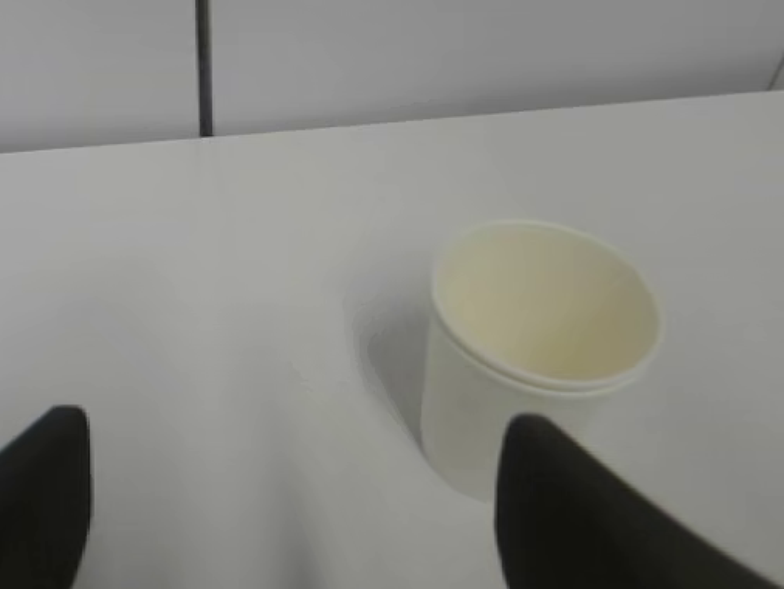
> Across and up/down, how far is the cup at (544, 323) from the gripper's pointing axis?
9.3 centimetres right; 5.9 centimetres down.
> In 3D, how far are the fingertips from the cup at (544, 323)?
19.2 centimetres.
